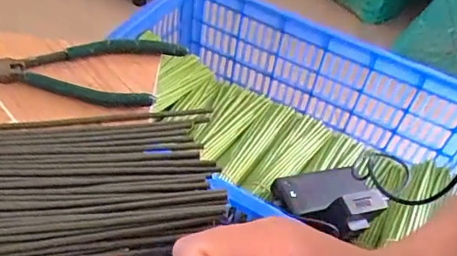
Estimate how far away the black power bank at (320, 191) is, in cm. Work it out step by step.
Edge pixels: (275, 199), (364, 180)
True size: about 13.9 cm
Size in pixels = sqrt((364 - 275)^2 + (199 - 180)^2) = 91 px
Focal length: about 480 px
Distance = focal length * true size / size in pixels = 480 * 13.9 / 91 = 73.3 cm
